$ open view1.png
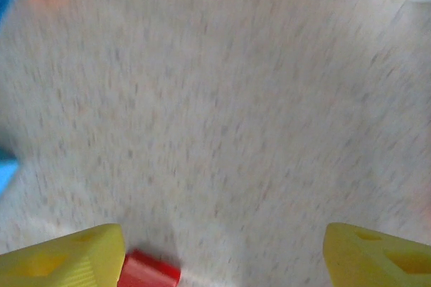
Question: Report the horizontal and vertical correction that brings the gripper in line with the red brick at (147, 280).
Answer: 5.0 cm to the left, 9.8 cm down

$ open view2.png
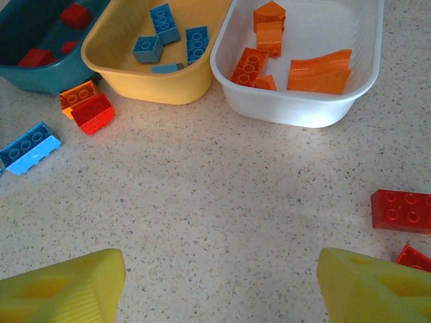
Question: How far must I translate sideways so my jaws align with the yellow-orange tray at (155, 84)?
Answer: 7.1 cm to the left

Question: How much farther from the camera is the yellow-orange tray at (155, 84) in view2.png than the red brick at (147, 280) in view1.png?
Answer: 10.7 cm

